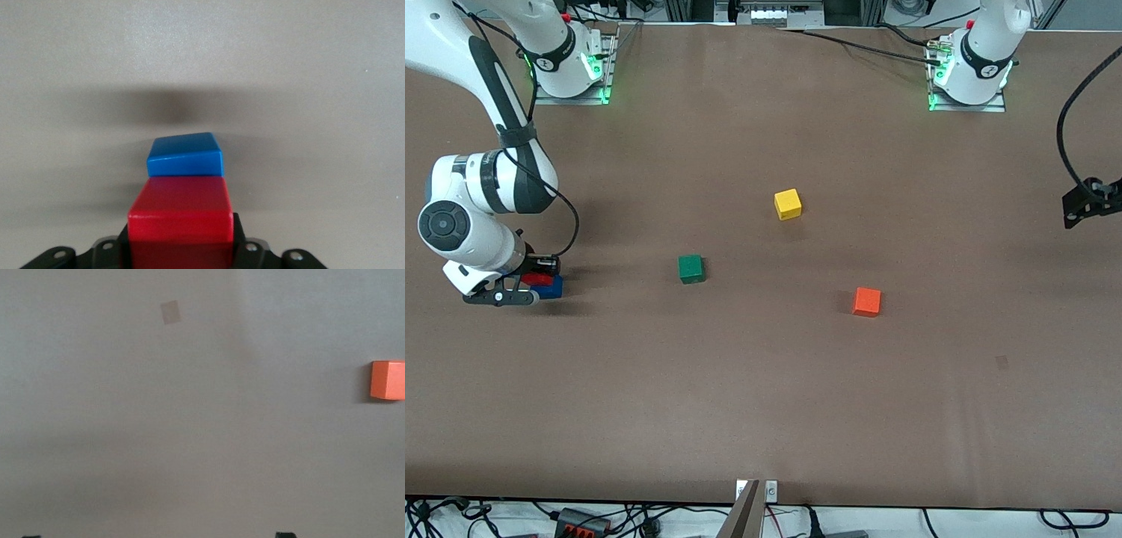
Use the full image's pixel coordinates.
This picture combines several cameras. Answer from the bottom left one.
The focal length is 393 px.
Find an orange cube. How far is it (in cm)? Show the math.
Pixel: (398, 380)
Edges: (397, 400), (398, 361)
Span in the image = sqrt((398 - 397)^2 + (400 - 361)^2) = 39 px
Physical span: about 5.0 cm
Depth = focal length * physical span / span in the image = 393 * 5.0 / 39 = 50.4 cm
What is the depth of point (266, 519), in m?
0.556
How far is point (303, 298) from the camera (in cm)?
53.1
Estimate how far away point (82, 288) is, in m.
0.545
